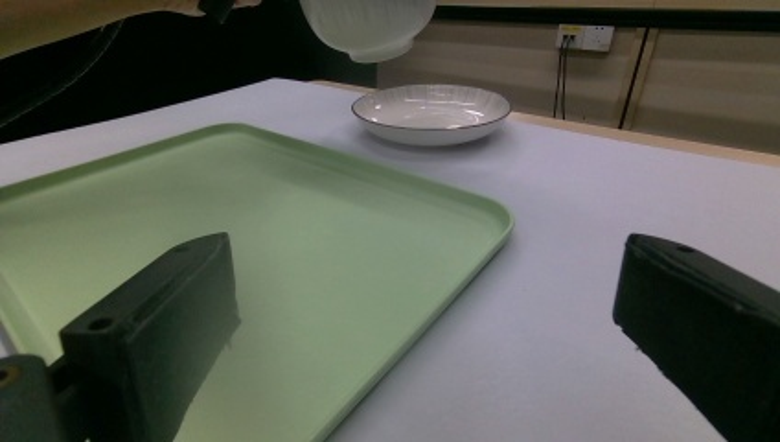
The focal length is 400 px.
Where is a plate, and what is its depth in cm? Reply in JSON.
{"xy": [418, 115], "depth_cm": 50.7}
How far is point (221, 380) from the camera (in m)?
0.188
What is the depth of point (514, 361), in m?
0.194
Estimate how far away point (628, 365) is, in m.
0.189
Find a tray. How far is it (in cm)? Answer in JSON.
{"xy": [365, 242], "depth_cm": 27.7}
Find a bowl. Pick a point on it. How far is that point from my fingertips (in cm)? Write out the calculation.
Where the fingertips would meet: at (421, 244), depth ≈ 11.2 cm
Bowl: at (368, 28), depth ≈ 31.0 cm
Forward = object depth - fingertip depth = 31.0 - 11.2 = 19.8 cm
Right of the fingertips ≈ -2.5 cm
Down from the fingertips ≈ -15.6 cm
Distance = √(forward² + right² + down²) = √(19.8² + (-2.5)² + (-15.6)²) = 25.3 cm
